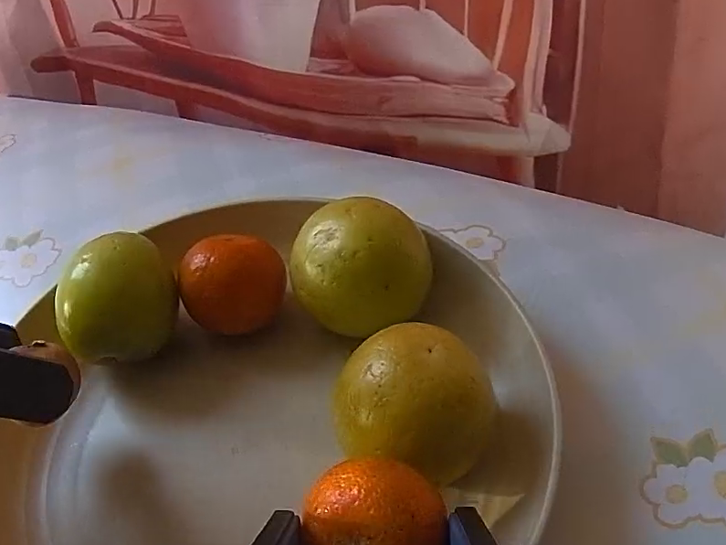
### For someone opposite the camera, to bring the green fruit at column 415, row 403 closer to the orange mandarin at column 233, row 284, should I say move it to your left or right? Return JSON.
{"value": "right"}

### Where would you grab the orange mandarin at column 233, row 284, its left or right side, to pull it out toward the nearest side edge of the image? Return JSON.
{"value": "left"}

